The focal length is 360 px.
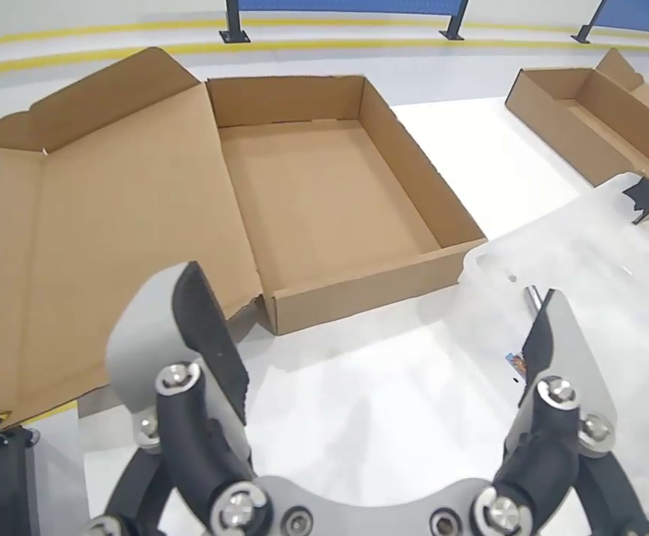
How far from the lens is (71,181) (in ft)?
1.289

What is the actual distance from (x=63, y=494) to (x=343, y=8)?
2.433 metres

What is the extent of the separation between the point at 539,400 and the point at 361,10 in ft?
8.329

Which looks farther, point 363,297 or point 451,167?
point 451,167

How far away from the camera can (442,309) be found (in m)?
0.356

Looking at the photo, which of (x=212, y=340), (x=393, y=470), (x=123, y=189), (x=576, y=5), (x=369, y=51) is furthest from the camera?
(x=576, y=5)

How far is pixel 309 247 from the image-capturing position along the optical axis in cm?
38.4

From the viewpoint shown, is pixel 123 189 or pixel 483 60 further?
pixel 483 60

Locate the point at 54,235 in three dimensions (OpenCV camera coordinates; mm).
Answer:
(-257, -31, 355)

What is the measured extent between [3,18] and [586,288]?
230.2cm

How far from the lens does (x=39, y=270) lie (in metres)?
0.338

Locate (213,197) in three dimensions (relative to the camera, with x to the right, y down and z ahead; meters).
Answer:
(-0.098, -0.063, 0.328)

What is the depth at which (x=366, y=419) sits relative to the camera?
28.4 centimetres

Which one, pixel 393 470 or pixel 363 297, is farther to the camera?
pixel 363 297

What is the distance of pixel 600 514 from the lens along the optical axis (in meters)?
0.066

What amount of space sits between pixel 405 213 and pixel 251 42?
1.930m

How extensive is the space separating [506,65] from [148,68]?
100.20 inches

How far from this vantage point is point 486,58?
226.5 cm

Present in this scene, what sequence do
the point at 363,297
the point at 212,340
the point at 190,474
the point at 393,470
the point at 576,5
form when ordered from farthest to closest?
the point at 576,5
the point at 363,297
the point at 393,470
the point at 212,340
the point at 190,474

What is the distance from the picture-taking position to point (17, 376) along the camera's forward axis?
286 millimetres

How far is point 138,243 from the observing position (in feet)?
1.056

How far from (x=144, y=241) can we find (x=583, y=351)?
0.328m

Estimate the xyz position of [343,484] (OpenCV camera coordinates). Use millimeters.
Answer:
(13, 159, 254)
